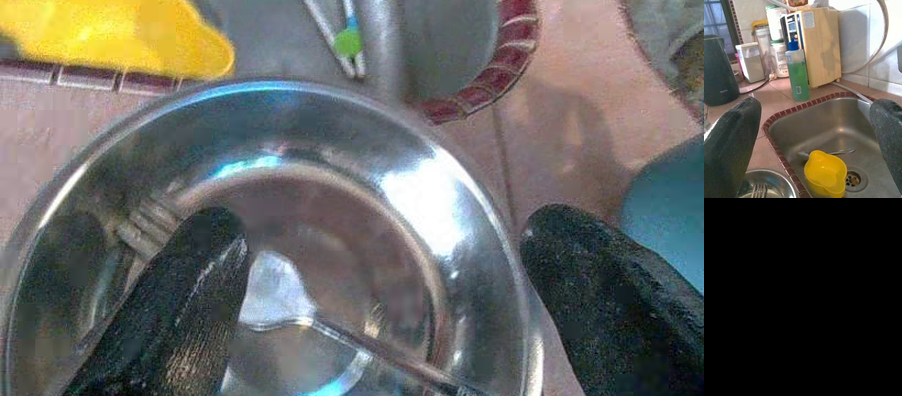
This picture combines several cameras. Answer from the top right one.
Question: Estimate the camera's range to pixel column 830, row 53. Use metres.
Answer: 0.622 m.

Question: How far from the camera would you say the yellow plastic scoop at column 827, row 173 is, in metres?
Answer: 0.441 m.

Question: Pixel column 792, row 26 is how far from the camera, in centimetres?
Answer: 60.0 cm.

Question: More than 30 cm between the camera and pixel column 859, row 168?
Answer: Yes.

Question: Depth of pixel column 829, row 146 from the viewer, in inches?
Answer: 22.9 in.

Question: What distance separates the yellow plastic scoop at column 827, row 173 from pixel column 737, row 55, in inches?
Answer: 29.5 in.

